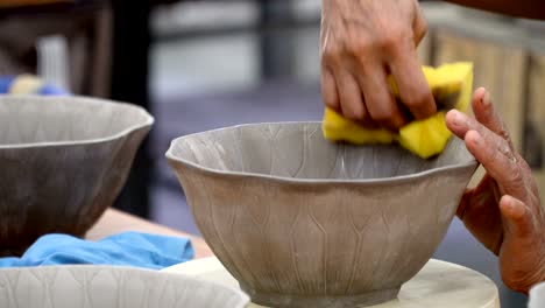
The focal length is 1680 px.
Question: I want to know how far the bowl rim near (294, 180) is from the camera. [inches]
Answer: 46.8 in.

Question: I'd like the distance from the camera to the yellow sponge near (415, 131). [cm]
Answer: 132.6 cm.

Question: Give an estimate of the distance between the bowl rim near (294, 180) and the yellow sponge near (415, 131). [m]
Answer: 0.173 m.

